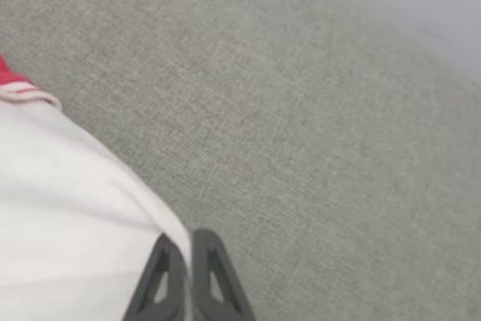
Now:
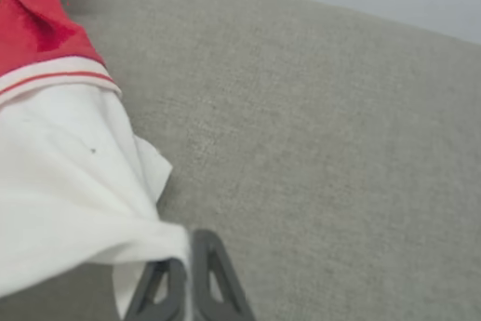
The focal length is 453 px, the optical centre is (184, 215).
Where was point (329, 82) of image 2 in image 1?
[245, 155]
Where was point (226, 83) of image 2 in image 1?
[100, 140]
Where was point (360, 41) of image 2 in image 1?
[319, 77]
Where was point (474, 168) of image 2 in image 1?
out of view
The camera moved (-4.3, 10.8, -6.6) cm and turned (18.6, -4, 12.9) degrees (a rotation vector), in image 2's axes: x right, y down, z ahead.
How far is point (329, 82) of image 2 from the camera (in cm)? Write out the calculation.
In image 1: (245, 155)
Lens distortion: small
With the camera's turn undone = (245, 155) rotated by (-18.6, 4, -12.9) degrees = (279, 286)
Disparity in y = 286 - 82 = 204 px
Pixels from centre = 286 - 215 = 71 px
Depth = (focal length * move down - pixels from centre * move ahead) / disparity = (453 * 10.8 - 71 * (-6.6)) / 204 = (4892.4 - (-468.6)) / 204 = 5361 / 204 = 26.3 cm
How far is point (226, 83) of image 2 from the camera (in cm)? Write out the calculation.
In image 1: (100, 140)
Lens distortion: small
With the camera's turn undone = (100, 140) rotated by (-18.6, 4, -12.9) degrees = (134, 304)
Disparity in y = 304 - 83 = 221 px
Pixels from centre = 304 - 215 = 89 px
Depth = (focal length * move down - pixels from centre * move ahead) / disparity = (453 * 10.8 - 89 * (-6.6)) / 221 = (4892.4 - (-587.4)) / 221 = 5479.8 / 221 = 24.8 cm
